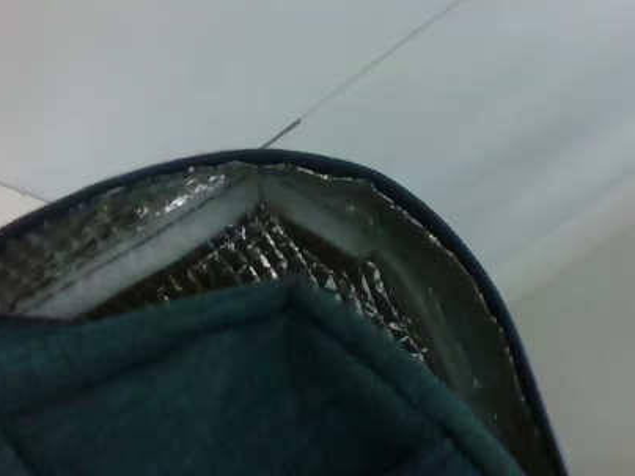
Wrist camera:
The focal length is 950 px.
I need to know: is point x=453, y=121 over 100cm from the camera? nope
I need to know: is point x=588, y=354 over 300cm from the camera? nope
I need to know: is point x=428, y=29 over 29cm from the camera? yep
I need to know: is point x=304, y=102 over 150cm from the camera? nope
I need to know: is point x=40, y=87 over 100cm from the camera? nope
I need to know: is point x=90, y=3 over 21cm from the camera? yep
